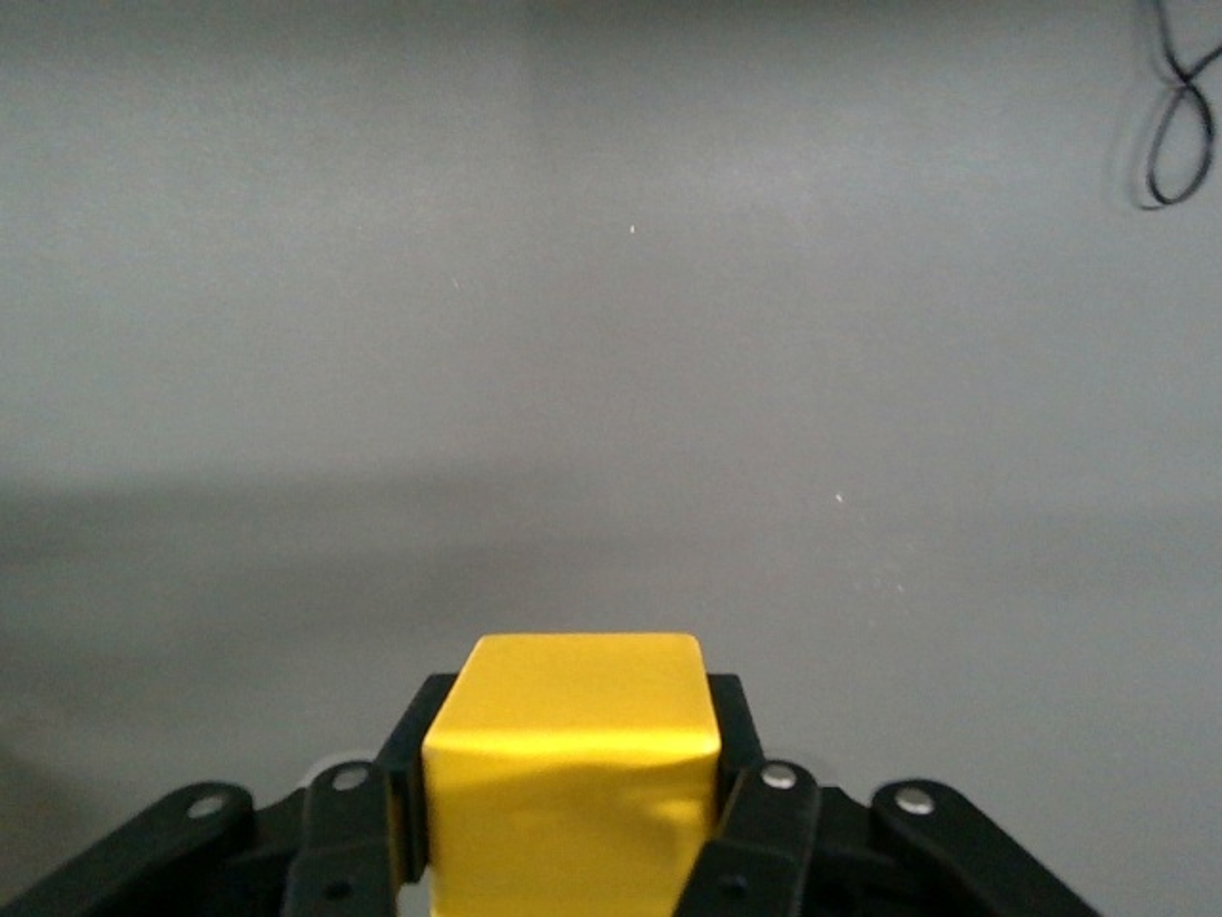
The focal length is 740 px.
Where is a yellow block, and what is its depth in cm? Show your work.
Location: (569, 755)
Endpoints: (422, 774), (716, 774)
Apparent size = 716 - 422 = 294 px
True size ≈ 5.0 cm
Distance from the camera = focal length × true size / apparent size = 740 × 5.0 / 294 = 12.6 cm
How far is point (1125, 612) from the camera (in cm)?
54.4
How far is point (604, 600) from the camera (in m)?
0.546
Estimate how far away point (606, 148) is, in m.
0.466
